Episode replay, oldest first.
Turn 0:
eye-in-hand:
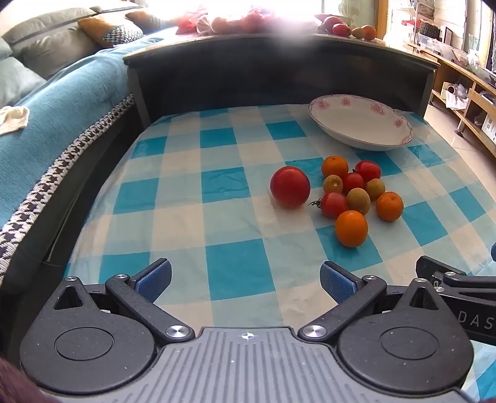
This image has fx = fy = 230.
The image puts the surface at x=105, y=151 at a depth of 376 millimeters.
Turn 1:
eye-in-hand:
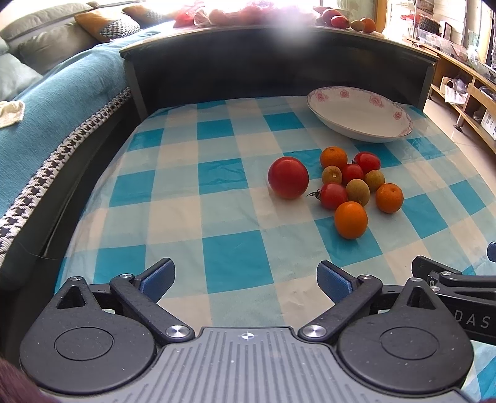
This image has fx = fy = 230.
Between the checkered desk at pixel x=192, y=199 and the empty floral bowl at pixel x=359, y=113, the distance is 322 millimeters.
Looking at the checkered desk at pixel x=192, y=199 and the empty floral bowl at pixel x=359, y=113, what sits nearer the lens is the checkered desk.
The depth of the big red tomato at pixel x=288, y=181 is 225 millimeters.
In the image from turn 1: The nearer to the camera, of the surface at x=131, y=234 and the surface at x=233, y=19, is the surface at x=131, y=234.
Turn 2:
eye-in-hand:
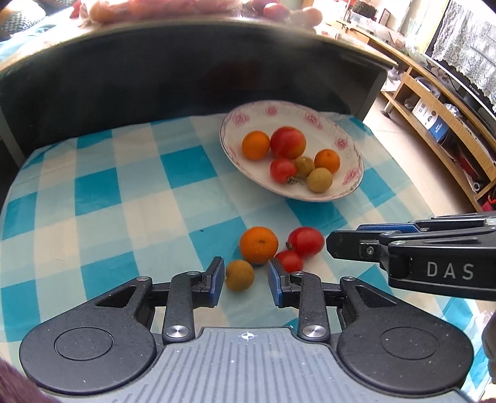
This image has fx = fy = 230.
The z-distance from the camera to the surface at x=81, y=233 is 185 millimeters.
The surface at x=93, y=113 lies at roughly 239 millimeters from the camera.
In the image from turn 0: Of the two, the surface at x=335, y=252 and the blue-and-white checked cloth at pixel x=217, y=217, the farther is the blue-and-white checked cloth at pixel x=217, y=217.
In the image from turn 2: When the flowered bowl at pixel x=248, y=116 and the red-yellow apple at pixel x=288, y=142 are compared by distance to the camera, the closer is the red-yellow apple.
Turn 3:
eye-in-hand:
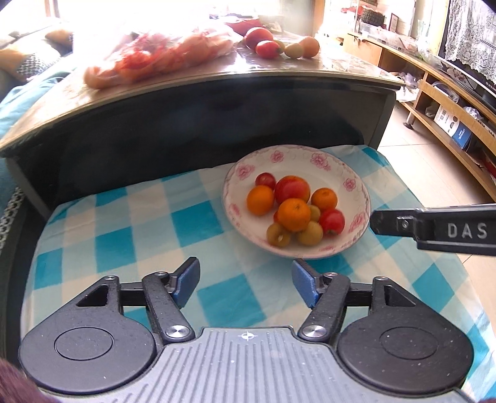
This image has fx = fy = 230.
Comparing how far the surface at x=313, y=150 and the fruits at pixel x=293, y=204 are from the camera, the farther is the surface at x=313, y=150.
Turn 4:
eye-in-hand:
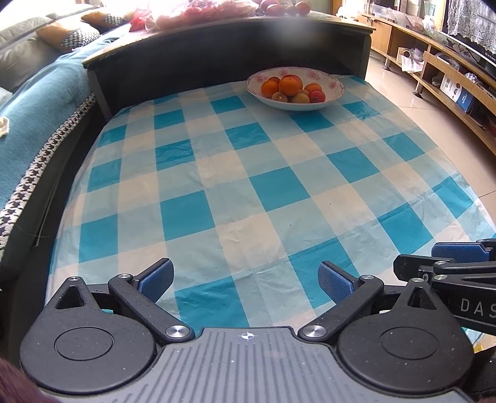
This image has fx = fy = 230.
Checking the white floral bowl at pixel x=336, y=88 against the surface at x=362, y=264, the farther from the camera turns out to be the white floral bowl at pixel x=336, y=88.
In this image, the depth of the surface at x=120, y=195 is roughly 271 millimeters.
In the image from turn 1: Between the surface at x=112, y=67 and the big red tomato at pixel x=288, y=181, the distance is 433 millimeters.
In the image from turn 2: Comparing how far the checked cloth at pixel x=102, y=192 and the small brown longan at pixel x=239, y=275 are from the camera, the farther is the checked cloth.
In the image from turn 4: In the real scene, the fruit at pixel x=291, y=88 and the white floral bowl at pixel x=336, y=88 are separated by 110 millimeters, point to point.
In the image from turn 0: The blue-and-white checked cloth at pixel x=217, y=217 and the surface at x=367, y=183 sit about 176 millimeters from each other.
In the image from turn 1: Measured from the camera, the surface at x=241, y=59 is 349 millimeters away.
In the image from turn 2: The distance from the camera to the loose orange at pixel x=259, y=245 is 191 millimeters.
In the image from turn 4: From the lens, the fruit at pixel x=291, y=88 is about 329 millimeters away.
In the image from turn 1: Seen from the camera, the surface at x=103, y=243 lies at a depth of 209 millimeters.
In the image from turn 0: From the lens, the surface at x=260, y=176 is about 286 millimeters away.
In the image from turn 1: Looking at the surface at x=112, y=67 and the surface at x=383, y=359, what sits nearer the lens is the surface at x=383, y=359.
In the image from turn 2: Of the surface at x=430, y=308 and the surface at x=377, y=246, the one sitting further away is the surface at x=430, y=308.
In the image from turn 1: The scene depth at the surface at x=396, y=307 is 64 millimeters.
